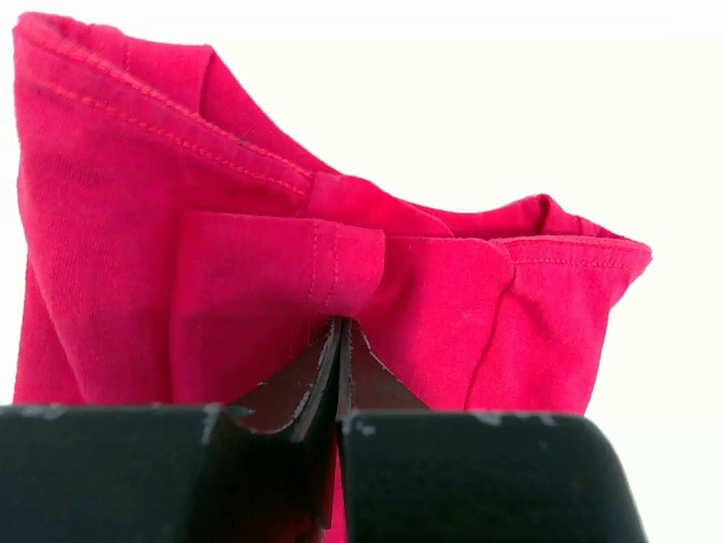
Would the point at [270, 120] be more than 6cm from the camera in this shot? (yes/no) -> yes
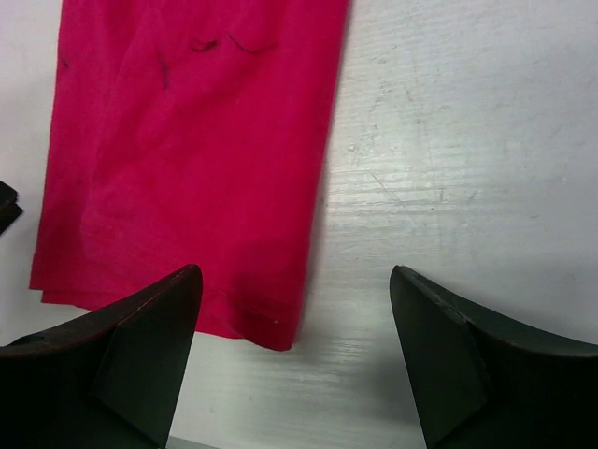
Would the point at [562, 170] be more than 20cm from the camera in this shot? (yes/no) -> no
